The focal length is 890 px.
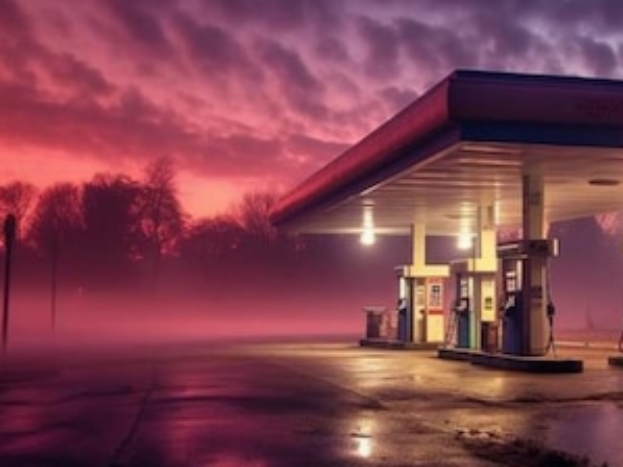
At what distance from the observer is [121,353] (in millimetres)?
31000

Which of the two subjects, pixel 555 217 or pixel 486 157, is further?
pixel 555 217

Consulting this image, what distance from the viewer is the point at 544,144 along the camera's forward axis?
58.5 feet

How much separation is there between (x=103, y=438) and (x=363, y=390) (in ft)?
21.1

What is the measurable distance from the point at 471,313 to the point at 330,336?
66.0ft

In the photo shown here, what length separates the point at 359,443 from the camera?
1058cm

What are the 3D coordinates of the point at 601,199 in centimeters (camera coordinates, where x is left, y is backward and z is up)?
(-960, -2855, 115)

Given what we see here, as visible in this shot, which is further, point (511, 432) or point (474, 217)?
point (474, 217)

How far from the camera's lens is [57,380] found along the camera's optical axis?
2022 centimetres

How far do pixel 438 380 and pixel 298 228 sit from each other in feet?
75.1

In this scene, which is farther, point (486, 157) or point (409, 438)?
point (486, 157)

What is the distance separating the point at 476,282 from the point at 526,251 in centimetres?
478

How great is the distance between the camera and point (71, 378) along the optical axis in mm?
20750

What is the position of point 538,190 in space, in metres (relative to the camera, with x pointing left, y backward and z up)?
(-5.83, -22.29, 1.10)

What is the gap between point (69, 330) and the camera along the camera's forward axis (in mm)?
53623

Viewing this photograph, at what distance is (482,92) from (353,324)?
2042 inches

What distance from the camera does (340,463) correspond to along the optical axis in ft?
30.3

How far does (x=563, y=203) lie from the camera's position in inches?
1201

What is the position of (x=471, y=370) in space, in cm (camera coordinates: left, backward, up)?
(-396, -2153, -337)

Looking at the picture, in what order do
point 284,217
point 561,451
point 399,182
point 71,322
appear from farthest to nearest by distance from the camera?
point 71,322, point 284,217, point 399,182, point 561,451

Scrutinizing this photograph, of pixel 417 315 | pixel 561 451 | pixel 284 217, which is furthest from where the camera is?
pixel 284 217

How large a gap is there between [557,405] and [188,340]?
2803 cm

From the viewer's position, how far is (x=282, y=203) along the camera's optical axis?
38729 mm
